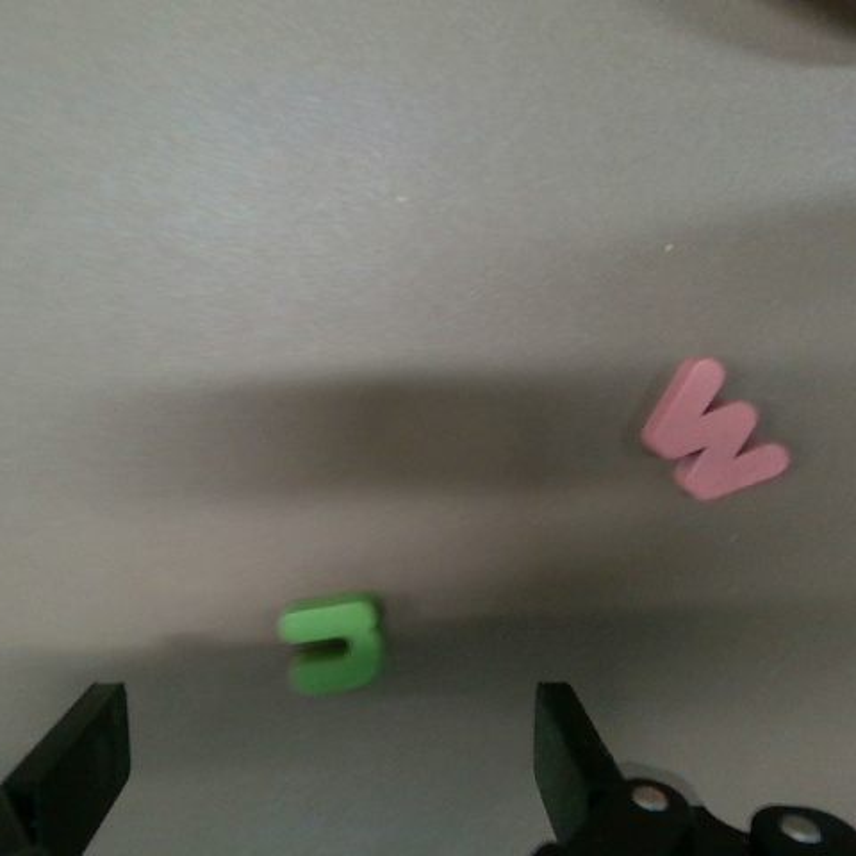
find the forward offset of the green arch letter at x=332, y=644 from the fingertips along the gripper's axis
1.8 centimeters
